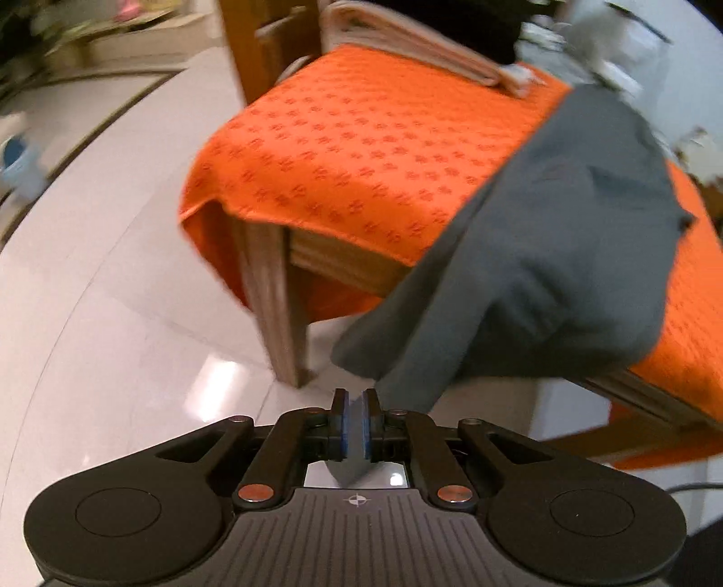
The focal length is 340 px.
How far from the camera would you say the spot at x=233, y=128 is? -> approx. 24.0 centimetres
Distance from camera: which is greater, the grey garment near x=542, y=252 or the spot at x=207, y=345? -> the spot at x=207, y=345
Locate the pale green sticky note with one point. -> not visible
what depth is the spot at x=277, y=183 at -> approx. 22.8 centimetres
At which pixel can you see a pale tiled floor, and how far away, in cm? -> x=113, y=316, 90.2 centimetres
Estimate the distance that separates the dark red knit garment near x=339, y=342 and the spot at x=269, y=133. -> not visible
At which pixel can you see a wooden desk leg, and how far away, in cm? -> x=280, y=316, 41.8 centimetres
